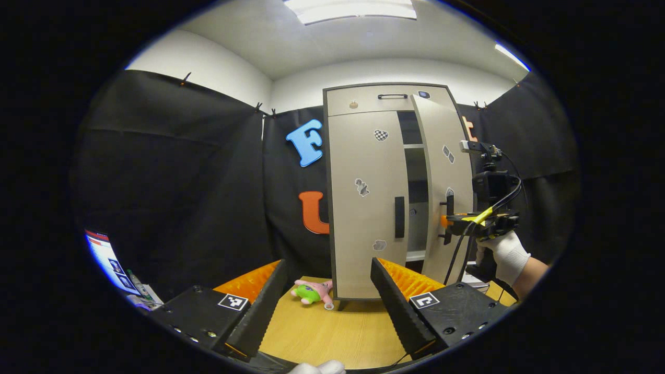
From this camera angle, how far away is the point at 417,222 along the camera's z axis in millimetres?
712

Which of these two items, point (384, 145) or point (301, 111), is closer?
point (384, 145)

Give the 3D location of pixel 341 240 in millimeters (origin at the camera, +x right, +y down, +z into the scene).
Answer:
(32, 203, 537)

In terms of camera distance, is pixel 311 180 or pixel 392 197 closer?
pixel 392 197

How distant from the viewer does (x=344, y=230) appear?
0.536 m

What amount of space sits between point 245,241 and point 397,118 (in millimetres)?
1057

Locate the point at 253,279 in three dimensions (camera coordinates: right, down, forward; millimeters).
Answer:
(-62, 82, 101)

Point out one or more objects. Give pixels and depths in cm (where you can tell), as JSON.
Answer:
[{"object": "shoe cabinet", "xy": [365, 208], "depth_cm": 52.3}, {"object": "wooden bench", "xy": [334, 332]}, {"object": "soft pink-and-green plush toy", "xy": [311, 292], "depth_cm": 61.2}]

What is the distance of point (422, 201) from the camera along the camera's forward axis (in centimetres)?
72.7

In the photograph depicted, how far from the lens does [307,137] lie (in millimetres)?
1077

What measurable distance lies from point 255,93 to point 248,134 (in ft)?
2.995

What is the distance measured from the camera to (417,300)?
6.6 centimetres

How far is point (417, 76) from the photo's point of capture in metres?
1.159

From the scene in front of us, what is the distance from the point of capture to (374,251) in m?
0.514

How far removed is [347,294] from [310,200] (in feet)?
2.205

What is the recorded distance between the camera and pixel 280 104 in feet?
5.093

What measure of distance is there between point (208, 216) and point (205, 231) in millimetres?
91

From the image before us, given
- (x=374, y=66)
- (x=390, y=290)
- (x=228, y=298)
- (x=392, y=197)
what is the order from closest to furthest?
(x=228, y=298) → (x=390, y=290) → (x=392, y=197) → (x=374, y=66)
